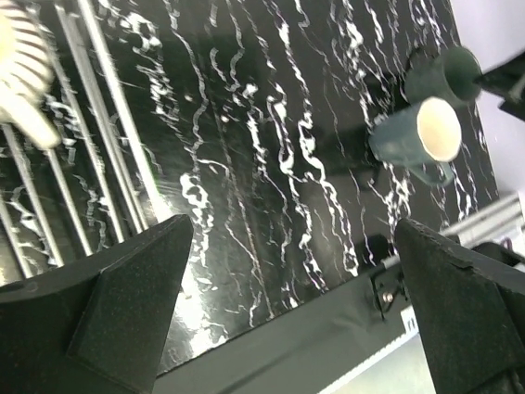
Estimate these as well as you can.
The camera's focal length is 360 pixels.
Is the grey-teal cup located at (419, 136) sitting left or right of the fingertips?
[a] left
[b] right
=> b
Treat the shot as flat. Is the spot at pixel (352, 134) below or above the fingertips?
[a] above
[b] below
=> a
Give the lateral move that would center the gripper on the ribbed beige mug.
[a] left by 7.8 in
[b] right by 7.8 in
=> a
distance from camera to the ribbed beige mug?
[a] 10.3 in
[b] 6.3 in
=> a
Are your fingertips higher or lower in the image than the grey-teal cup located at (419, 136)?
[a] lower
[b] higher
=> a
